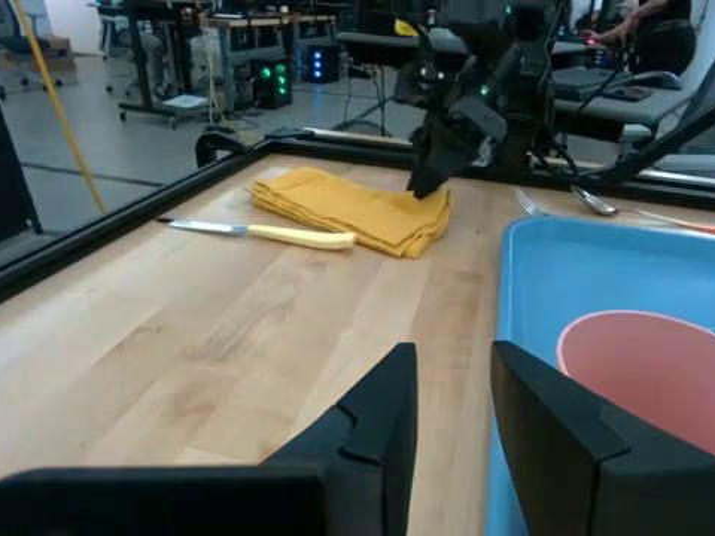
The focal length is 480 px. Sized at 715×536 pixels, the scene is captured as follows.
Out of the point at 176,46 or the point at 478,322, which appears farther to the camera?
the point at 176,46

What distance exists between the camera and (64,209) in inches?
101.25

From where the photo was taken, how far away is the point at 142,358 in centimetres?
33.5

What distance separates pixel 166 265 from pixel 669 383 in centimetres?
39.9

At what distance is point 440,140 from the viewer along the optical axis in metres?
0.485

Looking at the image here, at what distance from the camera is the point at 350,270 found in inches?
17.45

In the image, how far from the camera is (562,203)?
609mm

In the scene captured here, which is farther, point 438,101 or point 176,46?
point 176,46

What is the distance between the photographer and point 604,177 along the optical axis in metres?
0.630

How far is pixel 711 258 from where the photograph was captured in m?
0.455

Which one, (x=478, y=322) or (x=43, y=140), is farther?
(x=43, y=140)

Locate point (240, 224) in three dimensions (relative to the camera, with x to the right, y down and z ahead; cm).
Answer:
(-12.3, -4.7, 53.0)

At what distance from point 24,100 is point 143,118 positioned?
1313 mm

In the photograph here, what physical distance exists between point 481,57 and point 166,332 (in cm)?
39.2

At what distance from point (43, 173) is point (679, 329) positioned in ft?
11.555

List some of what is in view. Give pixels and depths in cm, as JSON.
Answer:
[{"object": "cup", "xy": [684, 378], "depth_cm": 18.2}]

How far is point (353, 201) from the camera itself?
55.4 cm

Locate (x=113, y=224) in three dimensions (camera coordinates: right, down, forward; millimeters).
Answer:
(-237, -43, 496)
